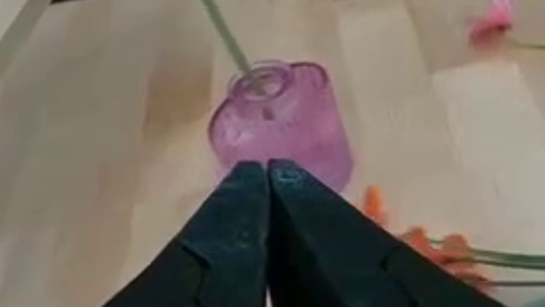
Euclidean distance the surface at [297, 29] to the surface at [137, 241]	7.7 inches
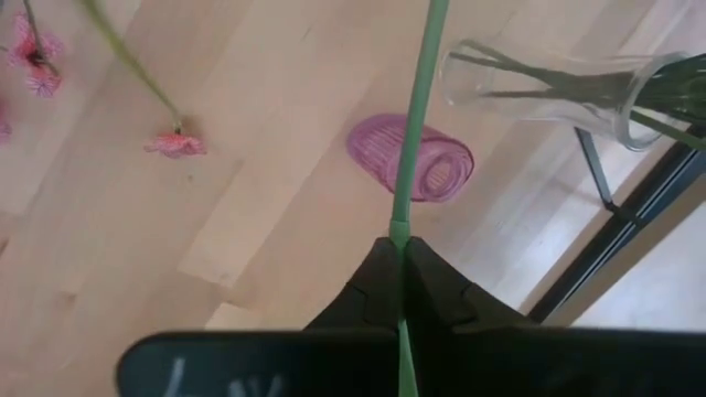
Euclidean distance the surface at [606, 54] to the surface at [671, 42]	3.4 inches
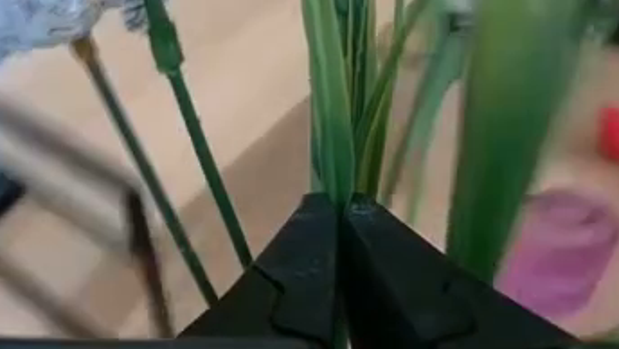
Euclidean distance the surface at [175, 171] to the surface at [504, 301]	8.8 inches
